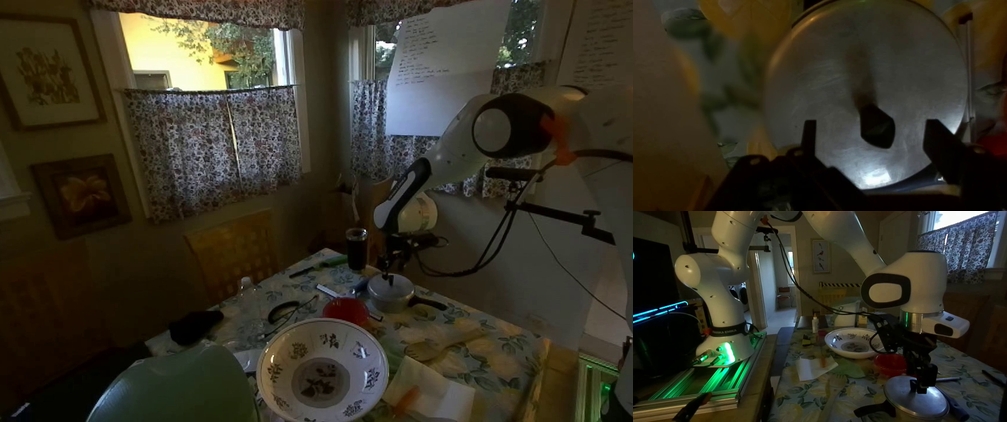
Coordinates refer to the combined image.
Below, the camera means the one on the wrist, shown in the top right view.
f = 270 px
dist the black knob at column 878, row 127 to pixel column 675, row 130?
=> The real-world distance between the black knob at column 878, row 127 and pixel column 675, row 130 is approximately 1125 mm.
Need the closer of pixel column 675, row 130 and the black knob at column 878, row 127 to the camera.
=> Pixel column 675, row 130 and the black knob at column 878, row 127 differ in depth, and the closer of them is the black knob at column 878, row 127.
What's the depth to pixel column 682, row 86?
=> Relative to the camera, pixel column 682, row 86 sits at a depth of 1017 mm.
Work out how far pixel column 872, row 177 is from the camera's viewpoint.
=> The estimated depth of pixel column 872, row 177 from the camera is 224 mm.
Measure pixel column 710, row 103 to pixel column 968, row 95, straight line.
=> Taking depth into account, pixel column 710, row 103 and pixel column 968, row 95 are 255 mm apart.
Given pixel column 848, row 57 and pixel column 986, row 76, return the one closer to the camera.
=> Out of pixel column 848, row 57 and pixel column 986, row 76, closest to the camera is pixel column 848, row 57.
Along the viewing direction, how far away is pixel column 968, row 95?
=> Along the camera's viewing axis, pixel column 968, row 95 is 261 mm out.
